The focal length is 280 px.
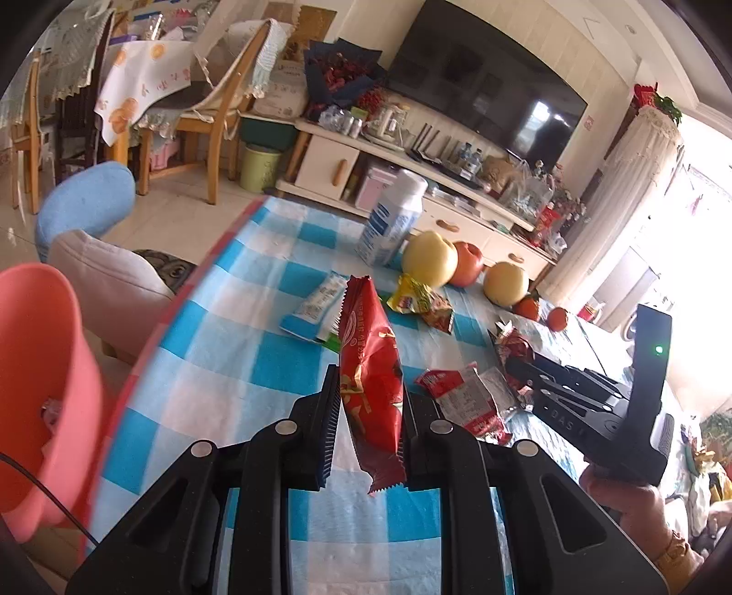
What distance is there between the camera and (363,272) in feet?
1.212

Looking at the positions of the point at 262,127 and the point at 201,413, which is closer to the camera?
the point at 201,413

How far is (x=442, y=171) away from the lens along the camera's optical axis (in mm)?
1369

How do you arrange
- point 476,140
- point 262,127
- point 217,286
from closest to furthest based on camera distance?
point 217,286
point 262,127
point 476,140

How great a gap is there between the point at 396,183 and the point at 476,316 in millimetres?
225

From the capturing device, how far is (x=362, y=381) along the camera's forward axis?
90mm

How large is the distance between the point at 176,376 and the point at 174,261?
1.436 feet

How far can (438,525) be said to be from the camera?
0.161 meters

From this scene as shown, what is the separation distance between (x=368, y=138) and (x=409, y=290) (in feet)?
3.899

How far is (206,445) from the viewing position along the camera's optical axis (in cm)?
6.5

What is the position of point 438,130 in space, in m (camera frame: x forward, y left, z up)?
(1.395, -0.417, 1.010)

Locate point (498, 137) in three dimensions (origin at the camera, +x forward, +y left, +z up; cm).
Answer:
(135.3, -78.8, 100.0)

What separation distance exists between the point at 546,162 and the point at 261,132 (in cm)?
173.6

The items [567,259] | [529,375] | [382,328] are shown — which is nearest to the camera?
[382,328]

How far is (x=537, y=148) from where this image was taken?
4.467 feet

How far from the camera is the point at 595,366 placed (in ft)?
1.537

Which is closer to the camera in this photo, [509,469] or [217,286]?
[509,469]

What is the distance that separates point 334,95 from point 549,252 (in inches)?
63.35

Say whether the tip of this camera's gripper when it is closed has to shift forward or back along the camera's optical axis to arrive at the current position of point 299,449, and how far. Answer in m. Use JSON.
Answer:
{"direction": "back", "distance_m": 0.059}

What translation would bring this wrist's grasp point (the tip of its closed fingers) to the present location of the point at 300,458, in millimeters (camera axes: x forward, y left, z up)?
(-62, 19, -9)

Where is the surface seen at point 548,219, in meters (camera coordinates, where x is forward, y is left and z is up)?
(1.436, -1.124, 0.515)

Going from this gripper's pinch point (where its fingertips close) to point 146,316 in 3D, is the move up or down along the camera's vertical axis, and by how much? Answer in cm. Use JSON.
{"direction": "up", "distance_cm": 2.2}

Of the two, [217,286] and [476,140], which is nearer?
[217,286]

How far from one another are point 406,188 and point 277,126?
47.71 inches

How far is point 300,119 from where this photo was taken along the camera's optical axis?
3.711 feet

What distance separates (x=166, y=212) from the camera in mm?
988

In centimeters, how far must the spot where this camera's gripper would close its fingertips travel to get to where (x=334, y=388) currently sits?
3.3
